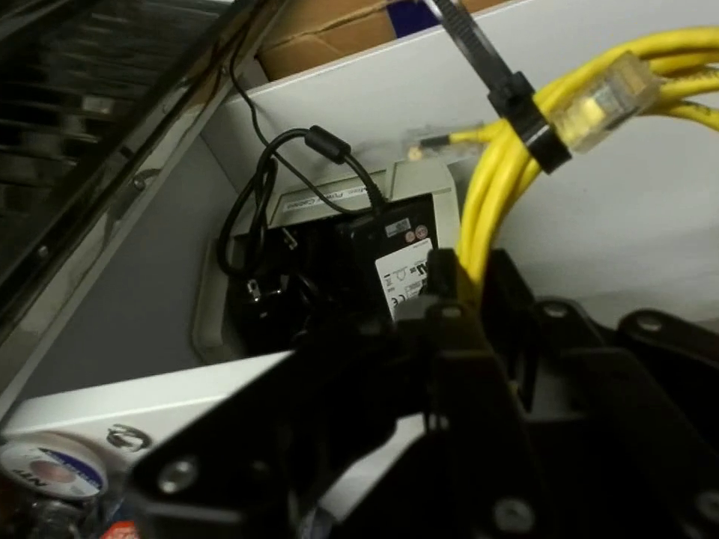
**Could you estimate how far the point at (265, 144) is from the camera? Give it in inches.**
19.0

**the depth at the point at (93, 418)? Give it in inches.**
9.4

**The point at (151, 252) and the point at (319, 215): distance? Give it in inches.**
5.1

**What's the distance to the point at (237, 115) from the camera position? Give it in inches.**
19.8

**what depth is the point at (151, 252) at
Give it in inches.**
16.4

**The point at (319, 215) and the point at (312, 65): which is further from the camera?**
point at (312, 65)

